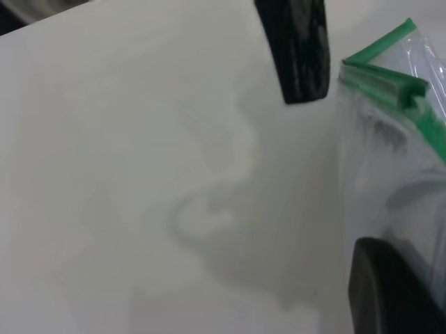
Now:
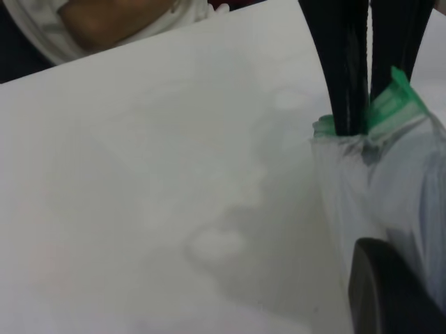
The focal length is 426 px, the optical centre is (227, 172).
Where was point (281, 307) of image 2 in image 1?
[274, 290]
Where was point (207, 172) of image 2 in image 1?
[188, 142]
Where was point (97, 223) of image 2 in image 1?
[70, 204]
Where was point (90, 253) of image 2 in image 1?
[64, 239]
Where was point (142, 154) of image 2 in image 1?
[116, 125]
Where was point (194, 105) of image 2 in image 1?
[172, 66]
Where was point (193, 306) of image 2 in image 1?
[178, 293]
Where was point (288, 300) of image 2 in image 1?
[282, 282]
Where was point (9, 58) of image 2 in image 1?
out of view
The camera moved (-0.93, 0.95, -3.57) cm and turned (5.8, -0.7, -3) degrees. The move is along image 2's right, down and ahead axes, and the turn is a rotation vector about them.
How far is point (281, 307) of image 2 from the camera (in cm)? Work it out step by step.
Match in image 1: (274, 290)
Lens distortion: small
Without the rotation = (274, 290) rotated by (-5.8, 0.7, 3) degrees = (273, 341)
Disparity in y = 341 - 307 = 34 px
Pixels from centre = 341 - 172 = 169 px
Depth = (focal length · move down - pixels from centre · move ahead) / disparity = (426 · 0.95 - 169 · (-3.57)) / 34 = (404.7 - (-603.33)) / 34 = 1008.03 / 34 = 29.6 cm
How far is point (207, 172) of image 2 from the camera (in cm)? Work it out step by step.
Match in image 1: (188, 142)
Lens distortion: small
Without the rotation = (188, 142) rotated by (-5.8, 0.7, 3) degrees = (194, 183)
Disparity in x = 194 - 207 = -13 px
Pixels from centre = 194 - 227 = -33 px
Depth = (focal length · move right - pixels from centre · move ahead) / disparity = (426 · (-0.93) - (-33) · (-3.57)) / (-13) = (-396.18 - 117.81) / (-13) = -513.99 / (-13) = 39.5 cm
